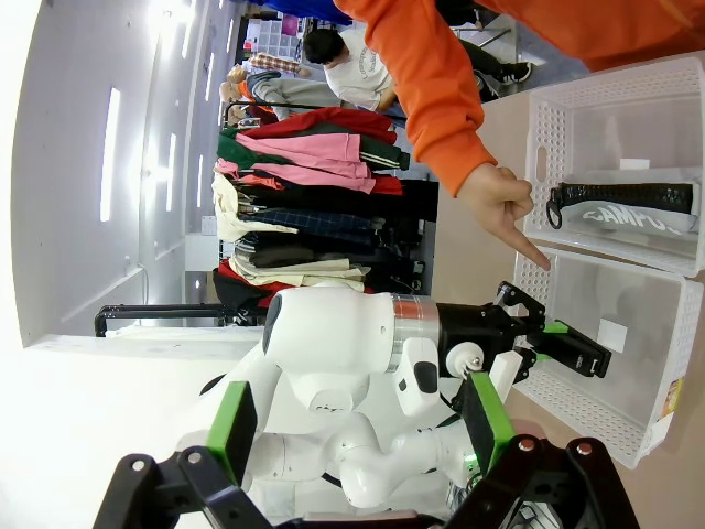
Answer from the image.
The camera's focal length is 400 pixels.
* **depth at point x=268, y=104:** 2.06 m
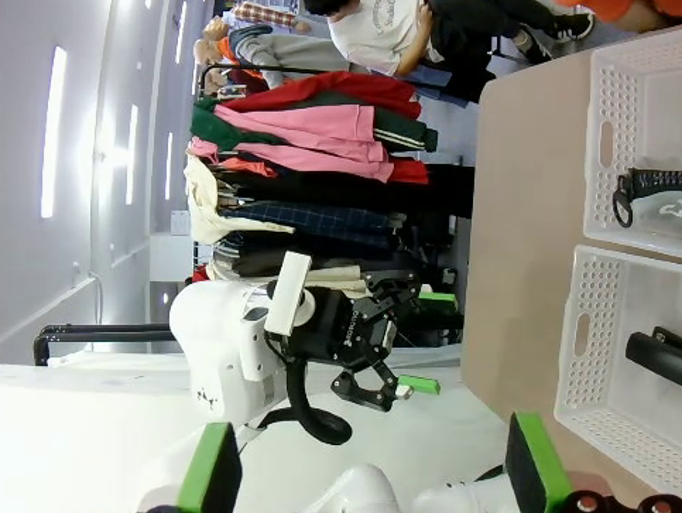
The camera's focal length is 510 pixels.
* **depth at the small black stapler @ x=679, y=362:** 0.41 m
